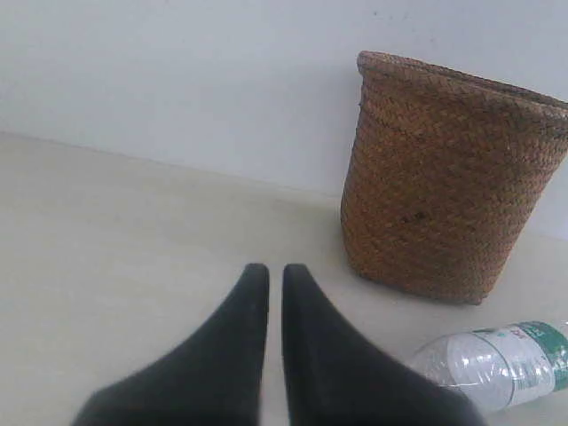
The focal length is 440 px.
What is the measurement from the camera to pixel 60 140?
2.273 feet

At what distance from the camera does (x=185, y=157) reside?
69.8 cm

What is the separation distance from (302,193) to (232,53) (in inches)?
9.38

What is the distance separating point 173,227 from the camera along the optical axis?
53.7 centimetres

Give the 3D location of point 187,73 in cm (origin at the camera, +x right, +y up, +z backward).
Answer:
(-13.6, 17.3, -63.0)

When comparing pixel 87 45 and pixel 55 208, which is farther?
pixel 87 45

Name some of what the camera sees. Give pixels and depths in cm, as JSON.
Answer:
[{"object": "basket", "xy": [444, 177], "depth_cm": 43.7}]

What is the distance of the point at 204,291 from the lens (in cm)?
44.2

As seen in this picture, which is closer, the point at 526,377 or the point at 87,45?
the point at 526,377

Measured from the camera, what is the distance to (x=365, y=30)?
58.7cm

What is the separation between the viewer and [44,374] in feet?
1.07

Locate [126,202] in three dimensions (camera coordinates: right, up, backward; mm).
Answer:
(-202, -12, -569)

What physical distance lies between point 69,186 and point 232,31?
30.0 centimetres

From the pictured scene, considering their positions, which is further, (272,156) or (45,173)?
(272,156)

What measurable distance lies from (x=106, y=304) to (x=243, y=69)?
14.58 inches

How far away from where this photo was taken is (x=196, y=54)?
2.020 feet

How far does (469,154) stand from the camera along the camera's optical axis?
41.9 cm

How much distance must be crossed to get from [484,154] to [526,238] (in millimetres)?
383
